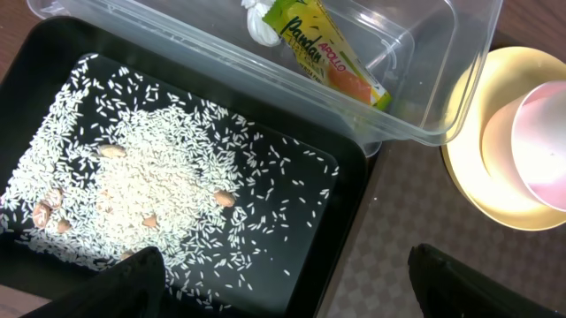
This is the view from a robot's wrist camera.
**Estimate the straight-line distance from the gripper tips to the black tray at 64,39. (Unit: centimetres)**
approx. 24.7 cm

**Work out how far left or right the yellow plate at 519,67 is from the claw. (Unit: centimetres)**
right: 25.5 cm

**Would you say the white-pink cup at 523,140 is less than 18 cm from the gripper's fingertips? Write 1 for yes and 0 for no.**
0

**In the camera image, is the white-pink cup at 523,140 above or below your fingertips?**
above

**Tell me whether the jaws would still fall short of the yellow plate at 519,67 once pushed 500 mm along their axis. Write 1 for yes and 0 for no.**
0

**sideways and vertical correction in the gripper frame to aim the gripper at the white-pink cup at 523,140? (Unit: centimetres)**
right: 24.1 cm and down: 3.7 cm

